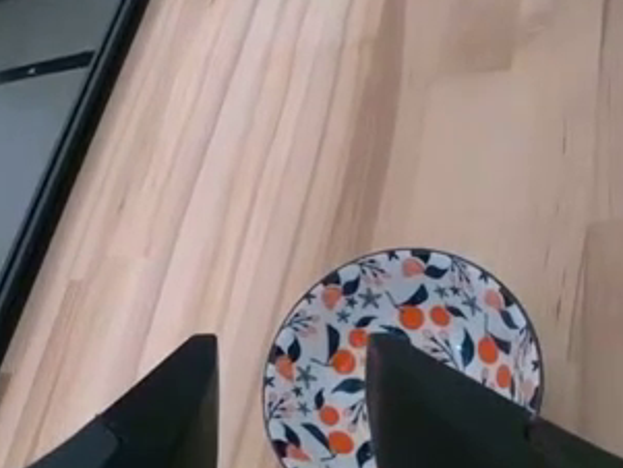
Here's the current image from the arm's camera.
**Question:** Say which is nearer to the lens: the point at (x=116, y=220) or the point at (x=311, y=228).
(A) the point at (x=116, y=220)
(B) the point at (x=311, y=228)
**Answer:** (B) the point at (x=311, y=228)

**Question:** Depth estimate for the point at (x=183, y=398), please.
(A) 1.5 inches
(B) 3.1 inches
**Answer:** (B) 3.1 inches

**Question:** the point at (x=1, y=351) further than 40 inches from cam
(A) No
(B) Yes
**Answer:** (A) No

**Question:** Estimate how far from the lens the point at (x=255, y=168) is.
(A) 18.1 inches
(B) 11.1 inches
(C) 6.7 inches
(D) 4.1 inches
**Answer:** (A) 18.1 inches

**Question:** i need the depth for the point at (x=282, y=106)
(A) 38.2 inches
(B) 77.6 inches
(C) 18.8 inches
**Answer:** (C) 18.8 inches

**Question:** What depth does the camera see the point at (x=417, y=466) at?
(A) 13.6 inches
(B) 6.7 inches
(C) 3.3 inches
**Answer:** (C) 3.3 inches

